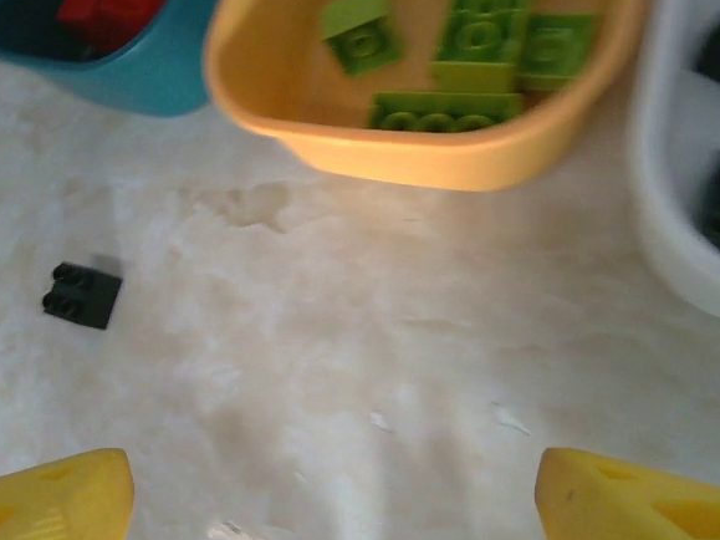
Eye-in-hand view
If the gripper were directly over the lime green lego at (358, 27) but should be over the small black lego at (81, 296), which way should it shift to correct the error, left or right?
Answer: left
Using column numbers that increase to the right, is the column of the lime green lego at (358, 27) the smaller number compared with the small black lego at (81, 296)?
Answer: no
